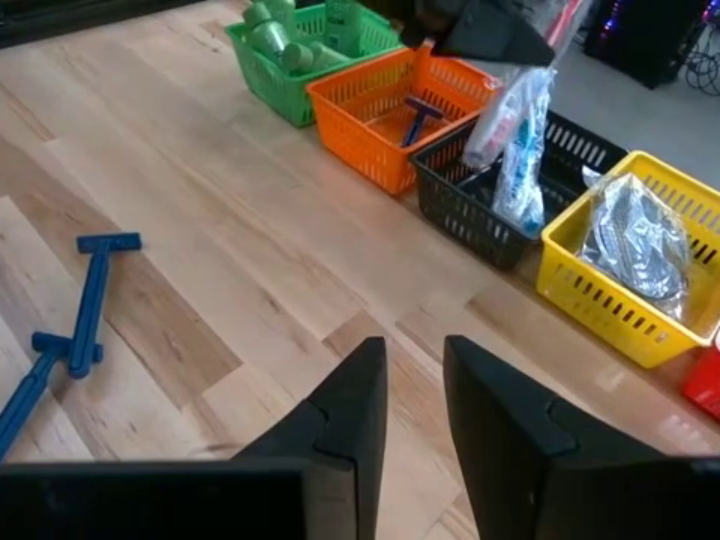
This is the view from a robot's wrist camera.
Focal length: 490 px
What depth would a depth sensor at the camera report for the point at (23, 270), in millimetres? 322 millimeters
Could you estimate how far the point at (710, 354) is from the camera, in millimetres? 260 millimeters
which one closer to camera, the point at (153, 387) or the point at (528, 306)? the point at (153, 387)
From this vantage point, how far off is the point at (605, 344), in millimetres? 322 millimeters
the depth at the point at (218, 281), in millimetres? 331 millimeters
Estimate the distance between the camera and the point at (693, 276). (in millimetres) 360 millimeters
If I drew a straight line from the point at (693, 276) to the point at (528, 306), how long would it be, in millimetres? 140 millimeters
